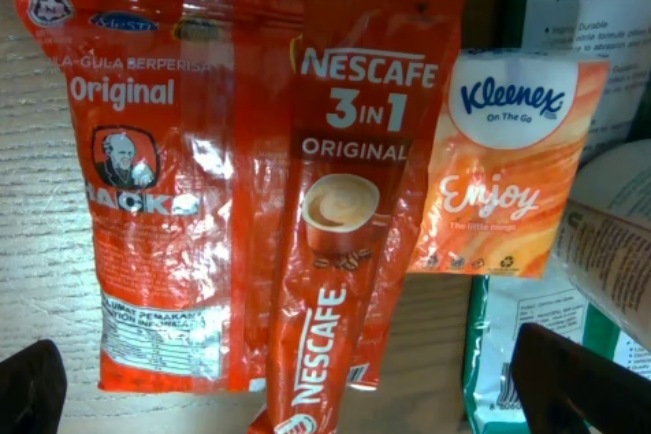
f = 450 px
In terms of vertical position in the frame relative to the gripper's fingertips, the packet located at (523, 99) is further up.
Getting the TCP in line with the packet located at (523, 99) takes 7.1 cm to the right and 4.7 cm up.
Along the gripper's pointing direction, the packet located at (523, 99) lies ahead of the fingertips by 5.8 cm.
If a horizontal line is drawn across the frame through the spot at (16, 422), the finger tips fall above it.
